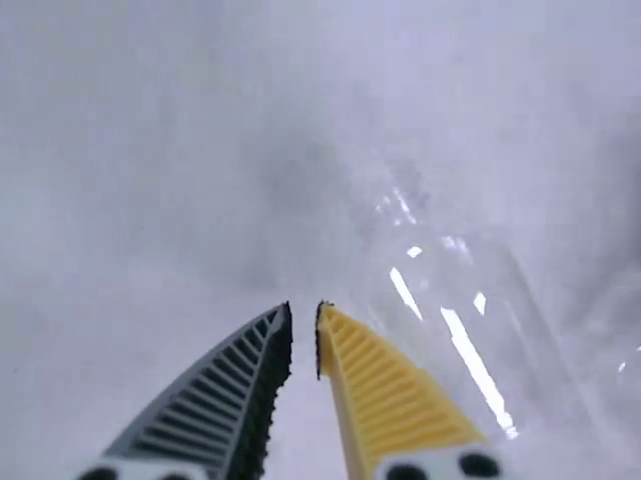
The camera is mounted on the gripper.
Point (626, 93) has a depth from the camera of 14.0 cm.
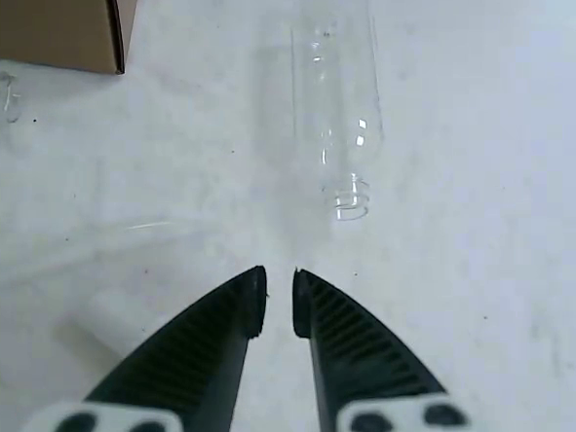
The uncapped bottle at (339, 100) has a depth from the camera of 25.0 cm.
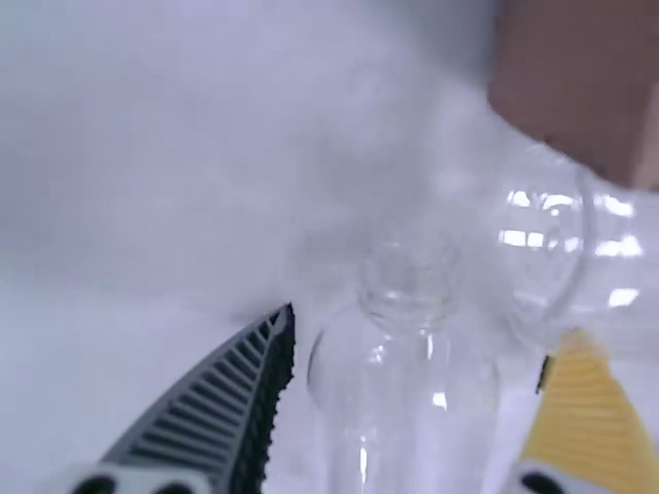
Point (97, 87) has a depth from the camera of 10.0 cm.
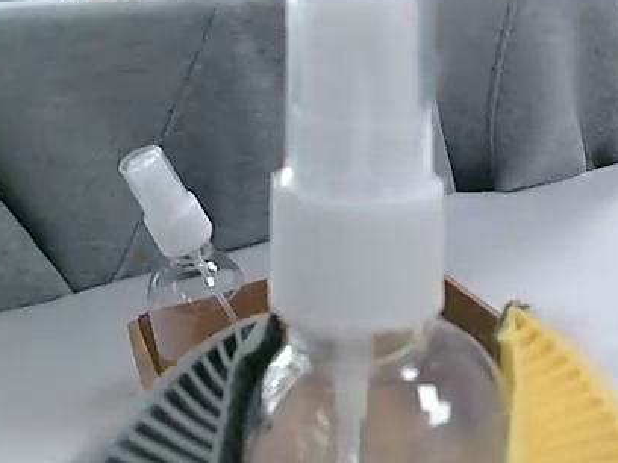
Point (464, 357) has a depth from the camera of 10.4 cm.
